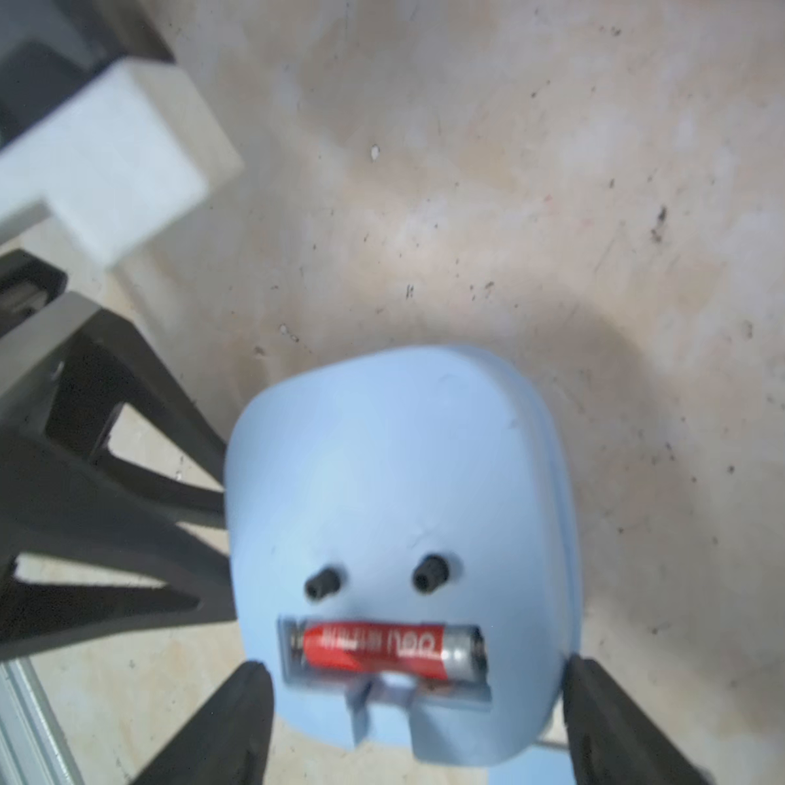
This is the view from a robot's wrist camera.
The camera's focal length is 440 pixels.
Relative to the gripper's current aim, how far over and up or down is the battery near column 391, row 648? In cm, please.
Left: 0.7 cm, up: 0.1 cm
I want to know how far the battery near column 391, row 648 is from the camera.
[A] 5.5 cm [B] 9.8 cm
[B]
